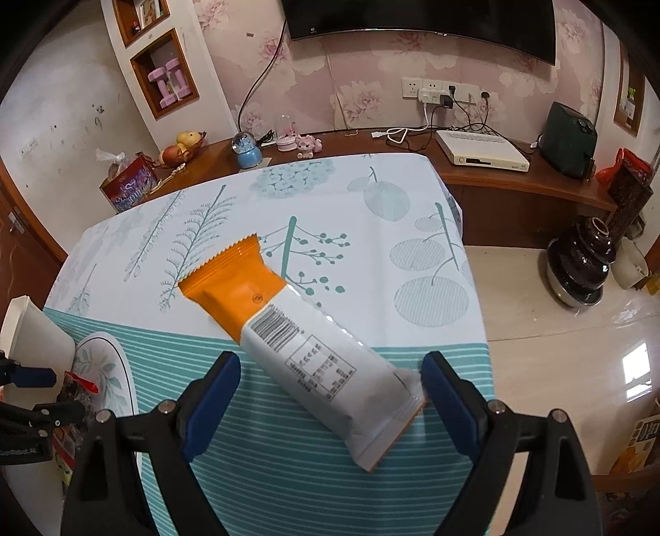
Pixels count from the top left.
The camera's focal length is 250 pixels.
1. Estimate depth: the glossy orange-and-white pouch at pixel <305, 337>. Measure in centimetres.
11.3 cm.
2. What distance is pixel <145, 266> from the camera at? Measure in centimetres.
20.6 cm.
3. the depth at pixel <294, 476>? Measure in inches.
3.8 in.
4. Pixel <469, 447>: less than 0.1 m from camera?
Yep.
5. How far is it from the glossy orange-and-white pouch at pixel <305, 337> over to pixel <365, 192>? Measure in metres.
0.141 m.
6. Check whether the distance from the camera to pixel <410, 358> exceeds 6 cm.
Yep.
